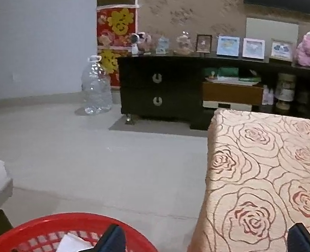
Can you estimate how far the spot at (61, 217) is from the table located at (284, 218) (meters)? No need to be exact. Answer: 0.27 m
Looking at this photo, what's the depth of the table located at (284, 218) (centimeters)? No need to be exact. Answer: 27 cm
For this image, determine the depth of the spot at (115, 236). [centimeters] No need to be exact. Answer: 10 cm
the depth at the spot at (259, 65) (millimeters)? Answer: 1232 mm
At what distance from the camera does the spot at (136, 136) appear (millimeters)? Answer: 1442 mm
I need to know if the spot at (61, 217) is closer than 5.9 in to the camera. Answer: no
